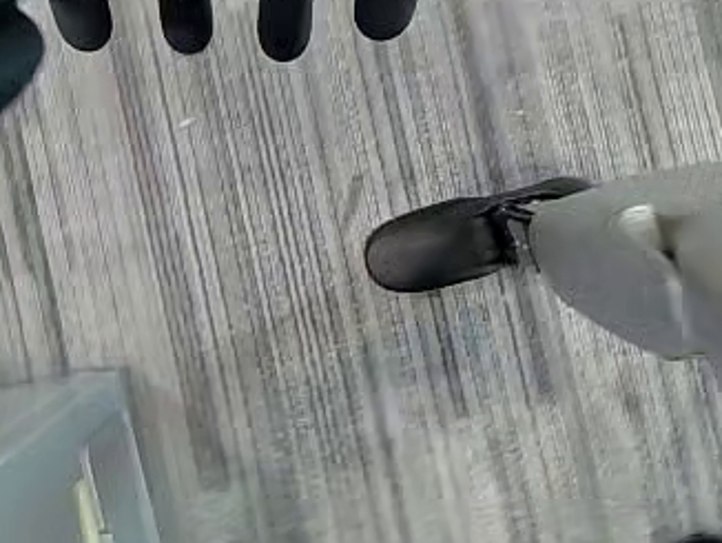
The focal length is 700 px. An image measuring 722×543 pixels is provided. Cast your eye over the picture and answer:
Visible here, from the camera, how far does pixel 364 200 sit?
23.30 inches

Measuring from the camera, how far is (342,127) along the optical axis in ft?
1.917

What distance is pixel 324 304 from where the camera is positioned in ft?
1.964

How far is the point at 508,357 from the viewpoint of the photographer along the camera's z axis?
615 mm

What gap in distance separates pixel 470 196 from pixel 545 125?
82 millimetres

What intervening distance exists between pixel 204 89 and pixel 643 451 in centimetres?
46.2

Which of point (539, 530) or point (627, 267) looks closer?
point (627, 267)

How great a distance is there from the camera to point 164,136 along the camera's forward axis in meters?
0.575

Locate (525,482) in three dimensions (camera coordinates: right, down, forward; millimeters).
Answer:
(129, 169, 627)

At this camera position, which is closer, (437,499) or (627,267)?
(627,267)

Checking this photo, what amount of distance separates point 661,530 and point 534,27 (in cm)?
41.8

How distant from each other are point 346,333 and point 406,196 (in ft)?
0.411

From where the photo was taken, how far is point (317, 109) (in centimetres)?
58.1

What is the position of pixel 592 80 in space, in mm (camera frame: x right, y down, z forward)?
(183, -156, 602)

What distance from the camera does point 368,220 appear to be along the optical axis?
1.950 ft

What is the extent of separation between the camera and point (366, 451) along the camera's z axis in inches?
24.22

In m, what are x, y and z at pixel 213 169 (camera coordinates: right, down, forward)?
(-0.125, -0.087, 0.580)

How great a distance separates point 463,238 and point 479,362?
4.06 inches

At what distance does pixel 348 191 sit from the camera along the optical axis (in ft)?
1.936

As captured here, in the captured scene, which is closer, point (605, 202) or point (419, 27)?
point (605, 202)
